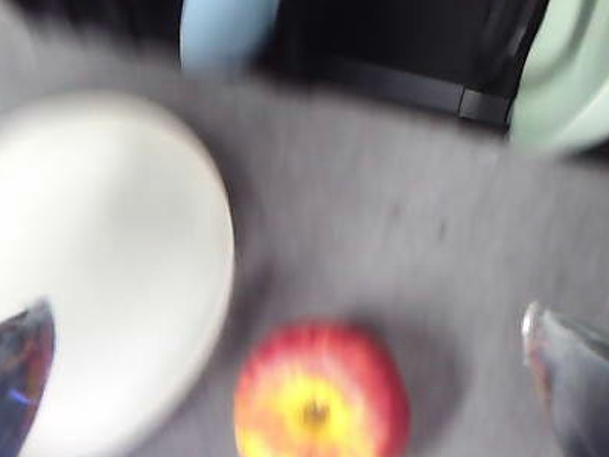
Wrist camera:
fingertip distance (the apple) (centimetres) ... 13.6
